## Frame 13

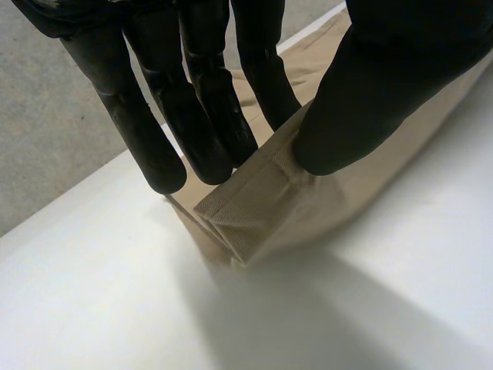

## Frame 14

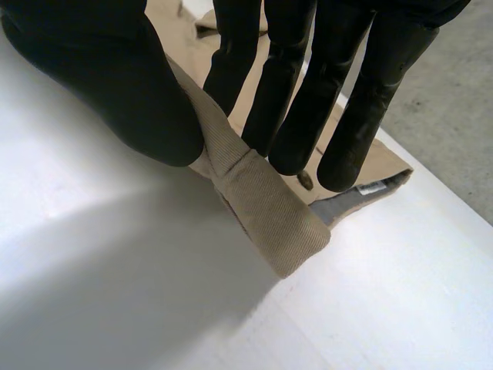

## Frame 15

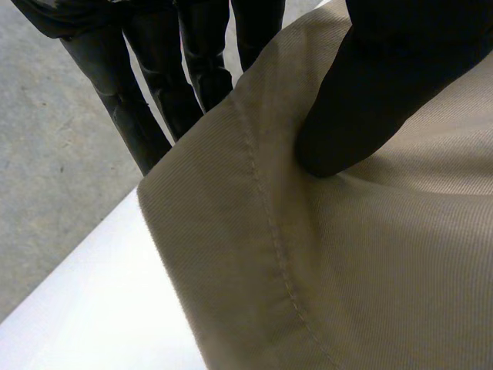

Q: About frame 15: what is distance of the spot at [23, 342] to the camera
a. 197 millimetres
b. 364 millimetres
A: b.
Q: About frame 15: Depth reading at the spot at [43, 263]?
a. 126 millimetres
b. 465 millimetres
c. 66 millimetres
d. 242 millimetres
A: b.
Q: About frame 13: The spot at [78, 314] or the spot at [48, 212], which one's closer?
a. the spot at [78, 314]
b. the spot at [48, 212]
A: a.
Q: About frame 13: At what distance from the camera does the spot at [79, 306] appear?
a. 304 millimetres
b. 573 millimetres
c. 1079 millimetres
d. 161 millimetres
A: a.
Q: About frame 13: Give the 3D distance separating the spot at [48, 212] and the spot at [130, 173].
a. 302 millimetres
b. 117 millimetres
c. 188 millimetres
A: c.
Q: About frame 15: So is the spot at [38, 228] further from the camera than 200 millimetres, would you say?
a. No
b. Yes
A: b.
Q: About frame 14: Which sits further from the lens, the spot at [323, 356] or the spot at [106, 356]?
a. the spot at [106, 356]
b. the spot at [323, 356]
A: b.
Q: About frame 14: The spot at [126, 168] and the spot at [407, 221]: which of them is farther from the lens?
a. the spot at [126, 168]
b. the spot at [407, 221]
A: b.
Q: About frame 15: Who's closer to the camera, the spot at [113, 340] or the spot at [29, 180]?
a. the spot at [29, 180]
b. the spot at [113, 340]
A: b.
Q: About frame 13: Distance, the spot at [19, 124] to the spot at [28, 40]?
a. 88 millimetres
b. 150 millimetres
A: b.
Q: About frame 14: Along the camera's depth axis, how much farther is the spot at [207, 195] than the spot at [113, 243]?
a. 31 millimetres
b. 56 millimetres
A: b.
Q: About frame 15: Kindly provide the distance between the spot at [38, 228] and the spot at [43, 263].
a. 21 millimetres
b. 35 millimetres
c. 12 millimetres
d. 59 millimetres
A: d.
